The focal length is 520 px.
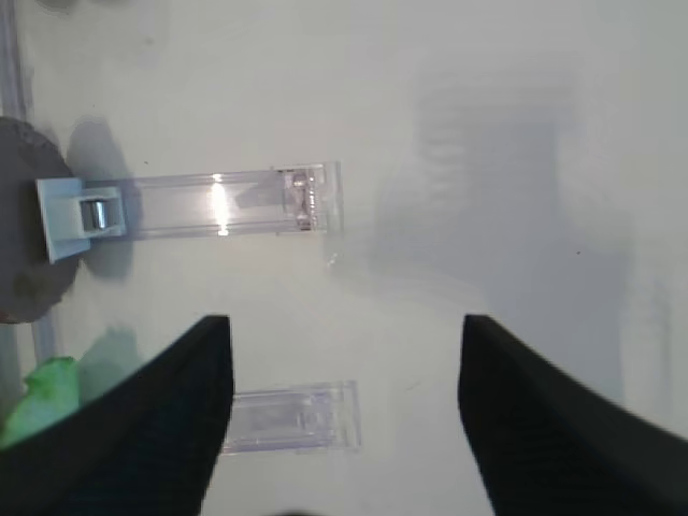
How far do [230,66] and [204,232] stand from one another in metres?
0.090

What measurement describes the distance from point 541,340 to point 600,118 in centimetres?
12.5

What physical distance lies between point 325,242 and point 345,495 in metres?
0.150

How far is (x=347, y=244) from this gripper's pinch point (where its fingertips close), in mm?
171

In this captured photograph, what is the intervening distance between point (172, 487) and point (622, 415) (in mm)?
70

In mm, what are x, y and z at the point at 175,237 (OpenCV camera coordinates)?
(-95, -3, 291)

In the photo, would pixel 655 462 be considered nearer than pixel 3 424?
Yes

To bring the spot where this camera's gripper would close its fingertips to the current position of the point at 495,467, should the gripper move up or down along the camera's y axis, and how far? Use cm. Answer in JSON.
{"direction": "down", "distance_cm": 1.7}

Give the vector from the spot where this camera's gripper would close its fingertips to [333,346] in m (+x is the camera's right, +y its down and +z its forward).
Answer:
(-0.007, 0.035, 0.176)

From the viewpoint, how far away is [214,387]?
0.351 feet

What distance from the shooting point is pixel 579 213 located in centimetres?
28.9

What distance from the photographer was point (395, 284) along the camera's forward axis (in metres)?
0.294

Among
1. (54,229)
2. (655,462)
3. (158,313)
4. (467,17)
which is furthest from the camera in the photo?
(158,313)

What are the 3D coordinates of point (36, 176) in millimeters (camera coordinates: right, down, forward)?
(-142, -30, 241)

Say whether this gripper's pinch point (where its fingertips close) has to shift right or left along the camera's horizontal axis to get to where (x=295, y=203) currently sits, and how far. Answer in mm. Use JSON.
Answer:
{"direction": "left", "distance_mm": 28}

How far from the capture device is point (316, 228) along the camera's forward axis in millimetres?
290

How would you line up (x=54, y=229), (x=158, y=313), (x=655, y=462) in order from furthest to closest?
(x=158, y=313) → (x=54, y=229) → (x=655, y=462)

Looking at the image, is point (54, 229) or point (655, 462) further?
point (54, 229)

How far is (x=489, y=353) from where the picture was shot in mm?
100

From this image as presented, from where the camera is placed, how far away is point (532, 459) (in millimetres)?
81

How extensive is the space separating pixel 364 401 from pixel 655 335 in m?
0.168

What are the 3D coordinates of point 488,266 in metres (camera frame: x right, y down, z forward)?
(0.079, 0.014, 0.293)

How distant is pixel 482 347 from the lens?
0.342ft

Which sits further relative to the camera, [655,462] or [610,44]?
[610,44]

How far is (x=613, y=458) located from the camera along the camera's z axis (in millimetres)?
64

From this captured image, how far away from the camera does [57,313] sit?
297 mm

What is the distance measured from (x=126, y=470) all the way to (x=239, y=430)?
0.254 metres
